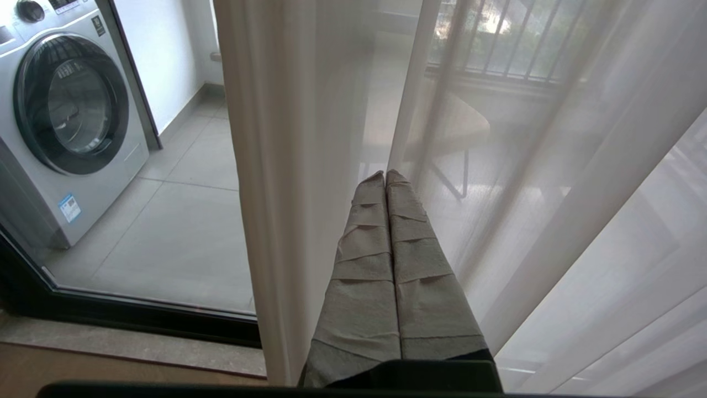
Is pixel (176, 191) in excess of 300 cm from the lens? No.
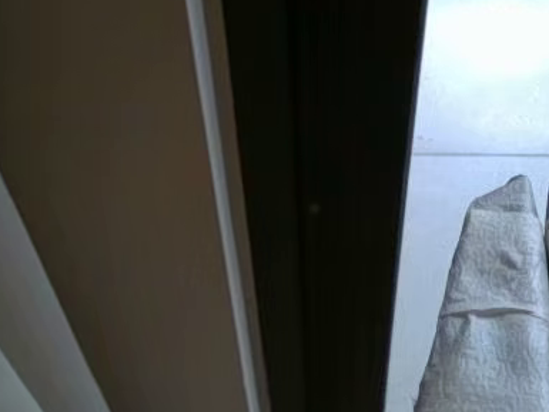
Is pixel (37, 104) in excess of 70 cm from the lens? No.
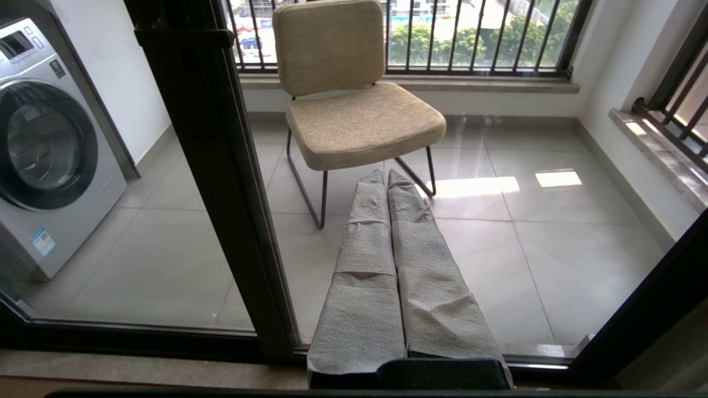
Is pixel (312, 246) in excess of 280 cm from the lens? No.
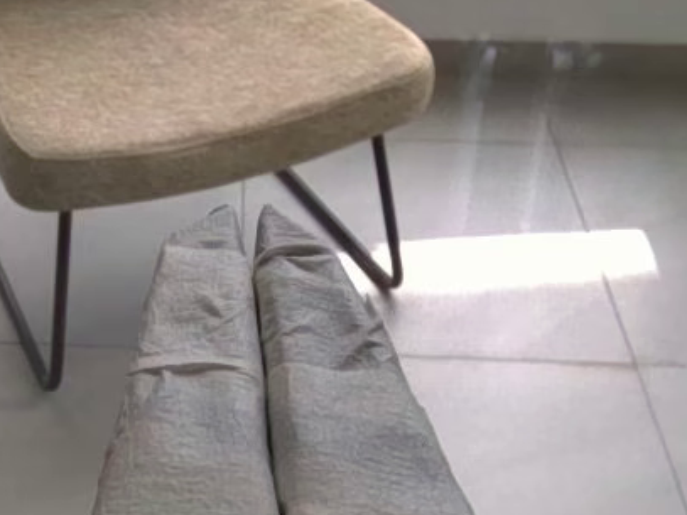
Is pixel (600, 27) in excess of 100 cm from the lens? Yes.
